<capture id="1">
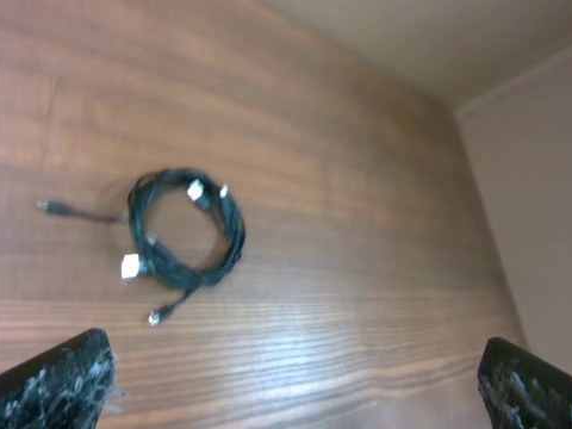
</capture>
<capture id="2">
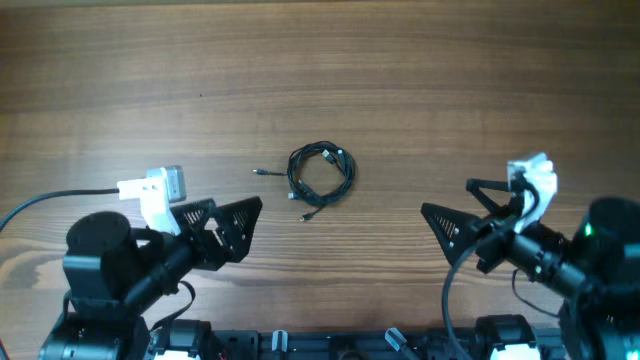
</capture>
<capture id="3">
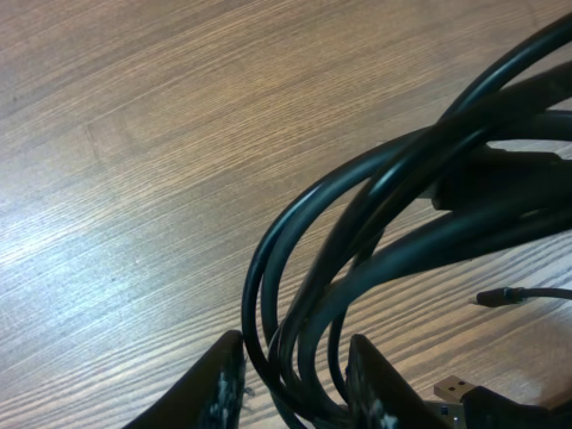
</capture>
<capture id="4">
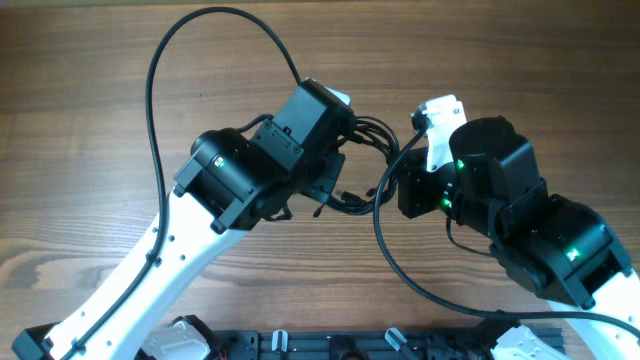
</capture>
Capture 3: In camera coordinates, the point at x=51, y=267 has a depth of 391 millimetres.
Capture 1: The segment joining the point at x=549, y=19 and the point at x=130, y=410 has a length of 1025 millimetres.
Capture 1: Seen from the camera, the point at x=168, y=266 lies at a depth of 391 millimetres.
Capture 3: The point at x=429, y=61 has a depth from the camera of 399 millimetres.
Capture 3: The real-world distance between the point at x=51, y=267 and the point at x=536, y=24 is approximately 563 millimetres.
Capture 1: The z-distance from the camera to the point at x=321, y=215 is 577 millimetres.
